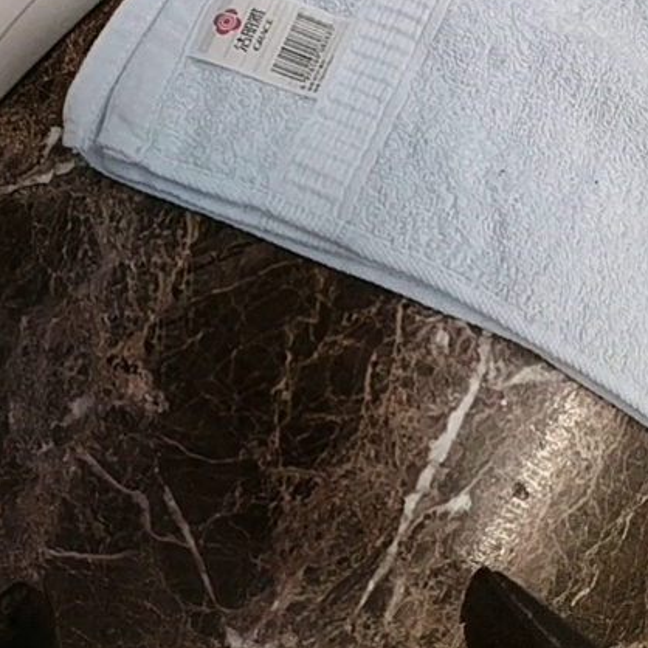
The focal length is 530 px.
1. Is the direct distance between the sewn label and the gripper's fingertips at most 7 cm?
no
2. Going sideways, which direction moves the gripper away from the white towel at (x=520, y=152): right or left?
left
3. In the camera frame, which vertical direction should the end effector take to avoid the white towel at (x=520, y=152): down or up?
down
